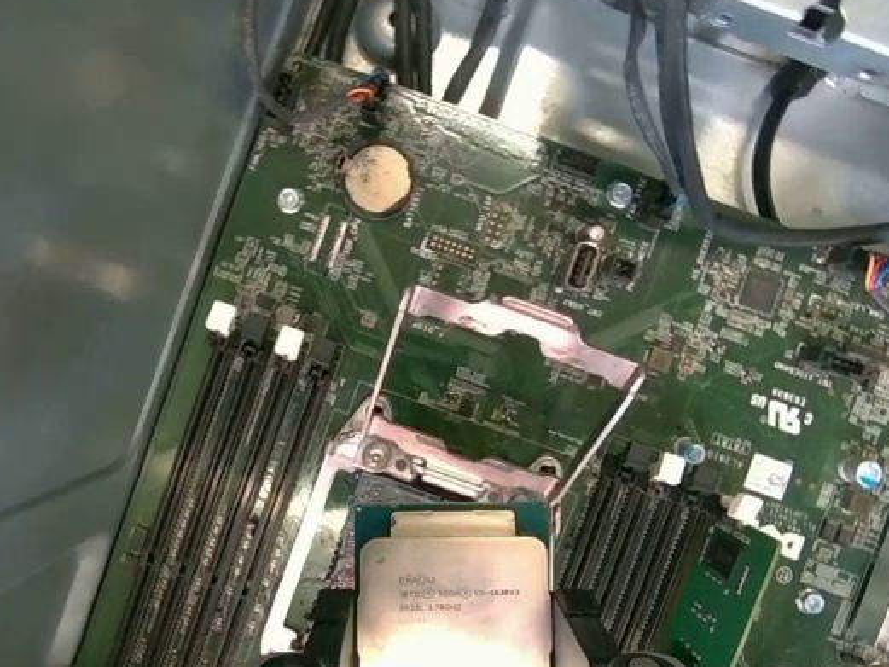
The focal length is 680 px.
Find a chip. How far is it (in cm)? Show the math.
Pixel: (761, 285)
Opposite edges: (753, 312), (767, 271)
Apparent size = √((767 - 753)² + (312 - 271)²) = 43 px
Real size ≈ 1.3 cm
Depth = focal length × real size / apparent size = 680 × 1.3 / 43 = 20.6 cm
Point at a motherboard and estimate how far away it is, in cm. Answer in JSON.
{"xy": [761, 454], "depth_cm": 21.0}
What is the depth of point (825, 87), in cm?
22.0
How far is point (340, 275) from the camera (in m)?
0.21
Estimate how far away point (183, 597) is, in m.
0.21
